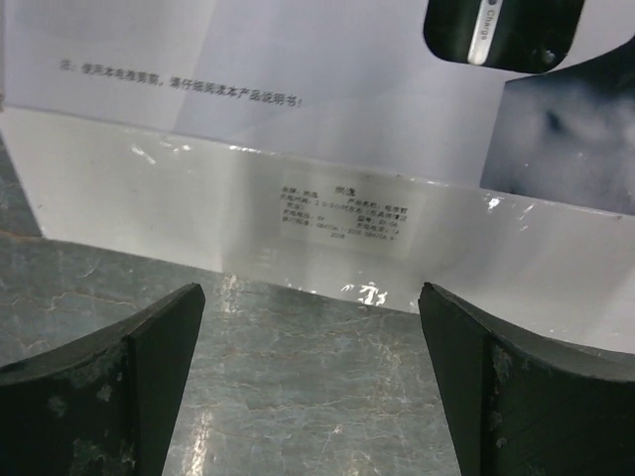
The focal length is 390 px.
Operator: Which lies at the greater depth: point x=142, y=323 or point x=225, y=386?
Robot: Point x=225, y=386 is deeper.
Operator: How much distance separates the camera from point x=436, y=405?
Robot: Around 8.1 in.
Operator: Which of point x=130, y=333 or point x=215, y=126 is the shorter distance from the camera?
Robot: Going with point x=130, y=333.
